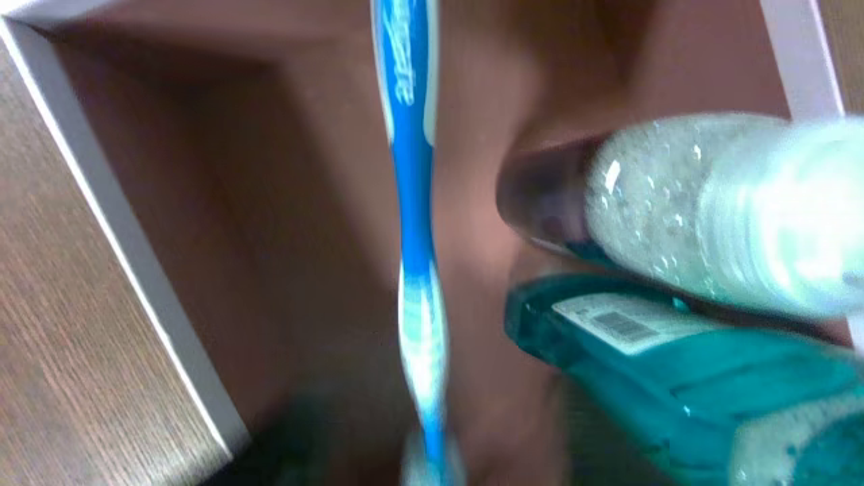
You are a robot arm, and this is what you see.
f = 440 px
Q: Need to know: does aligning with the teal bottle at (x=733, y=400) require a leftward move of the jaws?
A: no
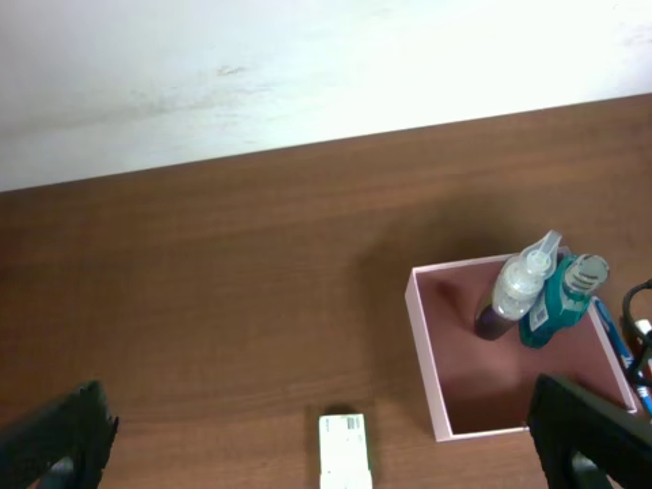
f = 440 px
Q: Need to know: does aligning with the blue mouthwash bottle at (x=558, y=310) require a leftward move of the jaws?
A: no
